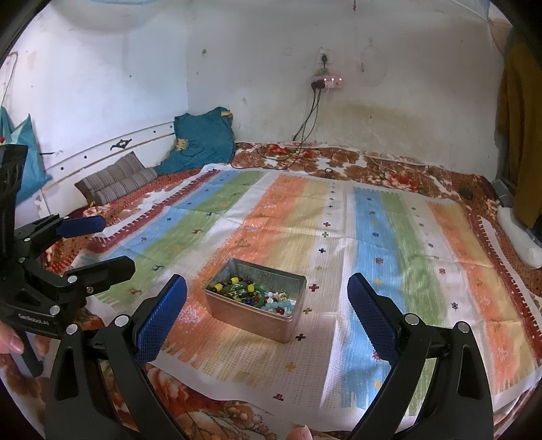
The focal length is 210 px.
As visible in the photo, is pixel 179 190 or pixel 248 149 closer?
pixel 179 190

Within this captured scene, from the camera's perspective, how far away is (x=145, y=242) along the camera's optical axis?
48.8 cm

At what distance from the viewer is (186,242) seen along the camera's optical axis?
49.7cm

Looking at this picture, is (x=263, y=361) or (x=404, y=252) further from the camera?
(x=404, y=252)

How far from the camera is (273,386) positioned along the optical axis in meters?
0.208

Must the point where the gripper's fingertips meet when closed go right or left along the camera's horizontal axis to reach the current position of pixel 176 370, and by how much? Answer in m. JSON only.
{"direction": "left", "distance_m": 0.127}

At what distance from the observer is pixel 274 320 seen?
260mm

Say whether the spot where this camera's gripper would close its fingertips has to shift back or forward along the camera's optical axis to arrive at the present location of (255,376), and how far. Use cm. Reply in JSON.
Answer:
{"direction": "forward", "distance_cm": 9.5}

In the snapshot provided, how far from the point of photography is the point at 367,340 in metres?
0.269

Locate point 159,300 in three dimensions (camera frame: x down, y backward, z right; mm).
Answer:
(37, -82, -52)

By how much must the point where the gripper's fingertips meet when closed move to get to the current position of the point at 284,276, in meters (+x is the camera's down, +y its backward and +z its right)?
(0.054, -0.209, 0.022)

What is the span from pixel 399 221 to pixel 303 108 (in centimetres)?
81.9

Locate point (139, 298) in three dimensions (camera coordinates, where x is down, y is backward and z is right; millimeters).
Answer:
(150, -327, -254)

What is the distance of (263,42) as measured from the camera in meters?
0.890

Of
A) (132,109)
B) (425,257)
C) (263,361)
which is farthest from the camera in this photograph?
(132,109)

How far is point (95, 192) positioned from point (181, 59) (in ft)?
3.623

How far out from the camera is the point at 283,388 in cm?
20.5

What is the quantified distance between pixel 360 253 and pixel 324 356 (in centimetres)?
27.5

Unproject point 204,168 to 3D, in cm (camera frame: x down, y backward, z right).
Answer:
(-26.9, -99.1, -33.3)

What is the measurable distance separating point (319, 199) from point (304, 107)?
2.152 ft

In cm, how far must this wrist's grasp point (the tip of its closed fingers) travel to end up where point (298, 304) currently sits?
18.3

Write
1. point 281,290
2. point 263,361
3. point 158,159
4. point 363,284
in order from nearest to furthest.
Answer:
point 363,284 → point 263,361 → point 281,290 → point 158,159

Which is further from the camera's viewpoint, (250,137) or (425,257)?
(250,137)

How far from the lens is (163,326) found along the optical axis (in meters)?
0.078

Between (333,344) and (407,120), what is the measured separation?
3.688 feet

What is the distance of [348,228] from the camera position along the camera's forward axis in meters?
0.543

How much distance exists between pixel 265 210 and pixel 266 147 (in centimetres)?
66.6
